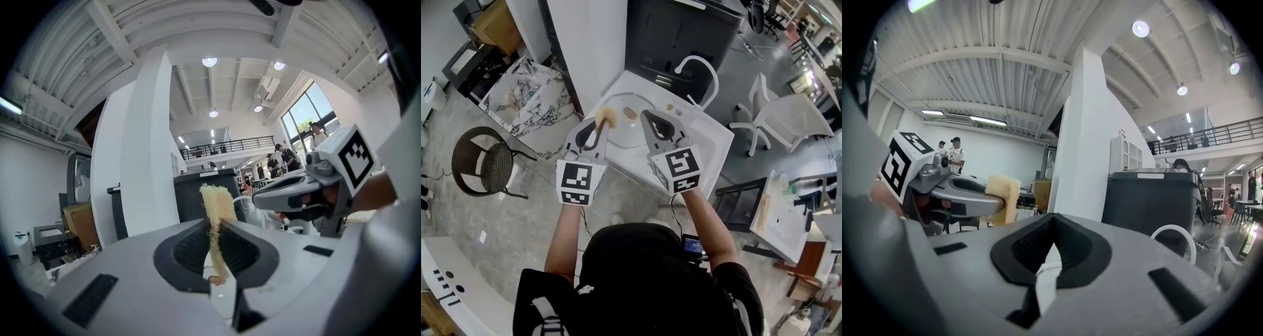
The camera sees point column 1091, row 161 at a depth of 54.2 cm.
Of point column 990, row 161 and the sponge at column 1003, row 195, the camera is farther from point column 990, row 161.
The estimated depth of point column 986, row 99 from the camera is 213.3 cm.
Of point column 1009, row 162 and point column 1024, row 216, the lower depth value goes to point column 1024, row 216.
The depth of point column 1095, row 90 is 62.0 cm.
